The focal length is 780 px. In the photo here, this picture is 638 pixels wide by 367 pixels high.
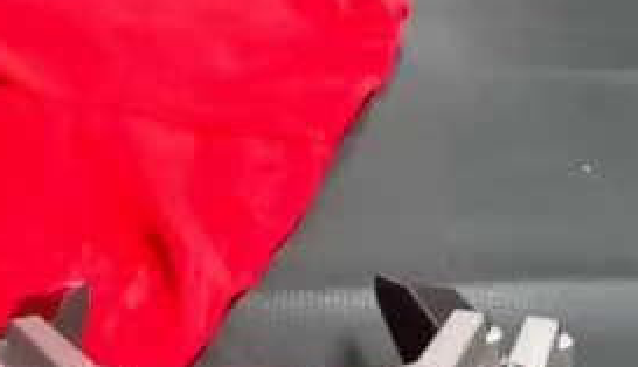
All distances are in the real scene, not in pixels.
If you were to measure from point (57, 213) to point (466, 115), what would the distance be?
17.2 centimetres

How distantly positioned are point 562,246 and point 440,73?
100mm

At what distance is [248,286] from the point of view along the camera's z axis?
249 mm

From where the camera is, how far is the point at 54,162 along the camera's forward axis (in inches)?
10.37

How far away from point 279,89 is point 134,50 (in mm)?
64

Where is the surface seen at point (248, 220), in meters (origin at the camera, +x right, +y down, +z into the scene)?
(-0.024, 0.012, 0.261)

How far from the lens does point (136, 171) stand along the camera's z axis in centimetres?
26.3

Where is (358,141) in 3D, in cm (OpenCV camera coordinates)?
(1.5, -1.7, 31.0)

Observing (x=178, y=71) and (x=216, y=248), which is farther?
(x=178, y=71)

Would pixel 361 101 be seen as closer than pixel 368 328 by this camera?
No

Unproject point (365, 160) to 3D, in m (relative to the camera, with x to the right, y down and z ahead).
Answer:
(0.017, -0.009, 0.303)

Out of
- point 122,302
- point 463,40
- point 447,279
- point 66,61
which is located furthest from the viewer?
point 463,40

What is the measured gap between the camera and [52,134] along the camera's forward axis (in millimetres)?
271

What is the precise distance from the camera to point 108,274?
237 mm

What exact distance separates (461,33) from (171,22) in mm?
139

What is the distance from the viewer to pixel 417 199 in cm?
29.1

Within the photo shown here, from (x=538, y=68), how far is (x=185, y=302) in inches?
8.26

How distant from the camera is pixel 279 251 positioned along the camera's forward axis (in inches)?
10.43

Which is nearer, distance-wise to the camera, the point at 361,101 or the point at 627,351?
the point at 627,351

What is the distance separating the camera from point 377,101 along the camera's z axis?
33.1 centimetres

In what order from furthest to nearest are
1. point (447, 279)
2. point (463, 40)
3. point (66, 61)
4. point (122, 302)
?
point (463, 40)
point (66, 61)
point (447, 279)
point (122, 302)

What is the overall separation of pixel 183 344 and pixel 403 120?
0.460 feet

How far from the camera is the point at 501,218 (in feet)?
0.953
